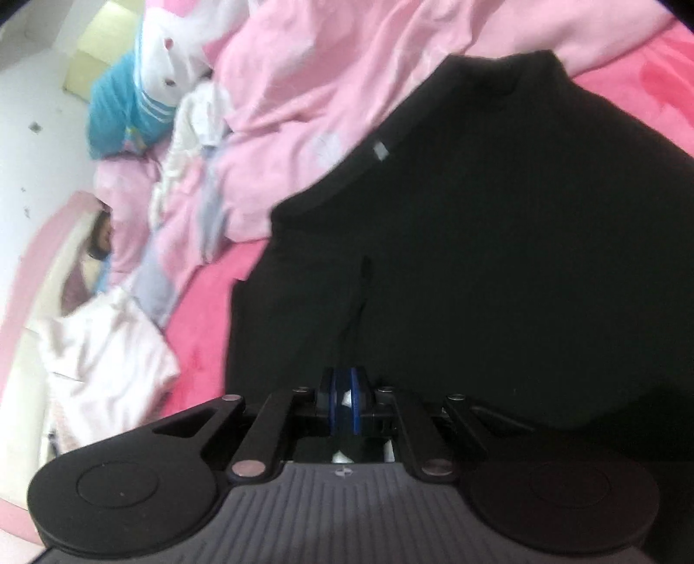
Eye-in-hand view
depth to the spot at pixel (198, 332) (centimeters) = 41.5
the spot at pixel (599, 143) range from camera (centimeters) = 11.7
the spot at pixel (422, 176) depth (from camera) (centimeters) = 20.0
